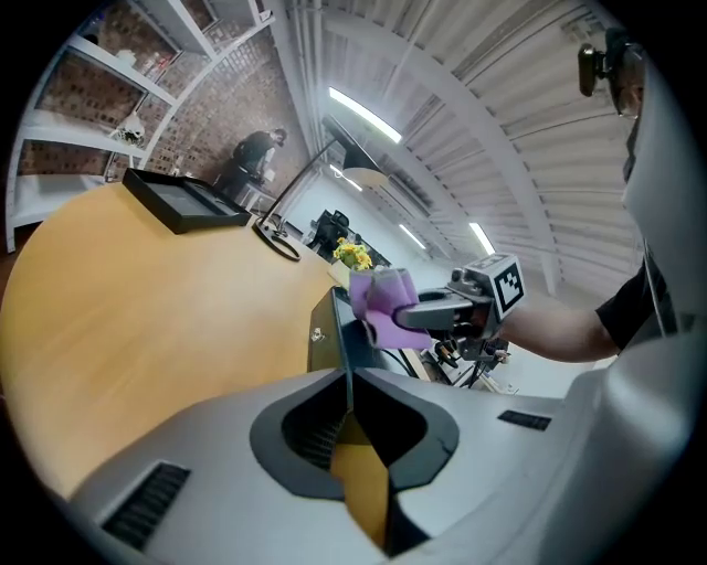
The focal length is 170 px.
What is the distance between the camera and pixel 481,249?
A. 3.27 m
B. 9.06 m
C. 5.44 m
A.
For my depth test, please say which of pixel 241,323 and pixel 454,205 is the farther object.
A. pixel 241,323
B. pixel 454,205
B.
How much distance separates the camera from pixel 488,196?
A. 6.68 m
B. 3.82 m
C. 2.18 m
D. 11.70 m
C.
